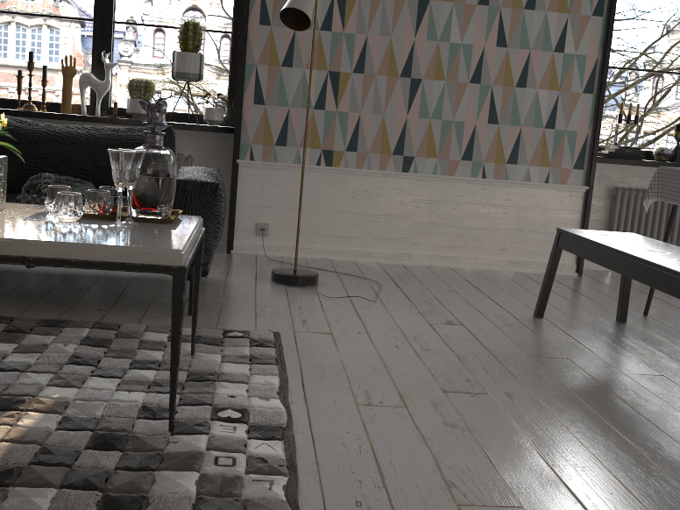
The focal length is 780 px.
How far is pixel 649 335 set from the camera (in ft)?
12.1

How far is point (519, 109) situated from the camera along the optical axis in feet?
16.4

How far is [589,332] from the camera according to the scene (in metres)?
3.64

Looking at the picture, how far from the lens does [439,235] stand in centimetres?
507

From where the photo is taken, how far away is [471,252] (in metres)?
5.12

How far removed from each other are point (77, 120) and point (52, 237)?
2965 millimetres

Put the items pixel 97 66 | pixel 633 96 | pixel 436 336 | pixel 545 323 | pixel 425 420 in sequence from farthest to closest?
pixel 633 96 → pixel 97 66 → pixel 545 323 → pixel 436 336 → pixel 425 420

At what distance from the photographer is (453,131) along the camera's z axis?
16.3 feet

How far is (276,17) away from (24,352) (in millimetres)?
2863

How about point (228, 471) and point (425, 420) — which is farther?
point (425, 420)

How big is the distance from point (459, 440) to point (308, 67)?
10.3 ft

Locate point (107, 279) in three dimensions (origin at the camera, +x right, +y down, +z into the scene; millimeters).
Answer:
(-1165, 125, 3861)

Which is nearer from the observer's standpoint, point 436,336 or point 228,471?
point 228,471

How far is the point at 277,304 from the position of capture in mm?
3653

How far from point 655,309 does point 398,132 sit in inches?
72.6

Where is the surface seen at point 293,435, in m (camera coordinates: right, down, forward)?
(-0.13, 0.49, 2.12)

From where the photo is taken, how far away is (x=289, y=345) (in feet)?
9.88

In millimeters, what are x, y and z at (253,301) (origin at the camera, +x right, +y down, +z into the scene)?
(-408, 221, 3668)

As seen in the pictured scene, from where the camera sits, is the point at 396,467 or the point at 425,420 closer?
the point at 396,467

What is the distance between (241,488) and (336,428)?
0.50 meters

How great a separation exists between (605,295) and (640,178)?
129 centimetres

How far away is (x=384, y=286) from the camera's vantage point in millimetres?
4295

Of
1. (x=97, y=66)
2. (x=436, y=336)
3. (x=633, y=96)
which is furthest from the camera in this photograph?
(x=633, y=96)
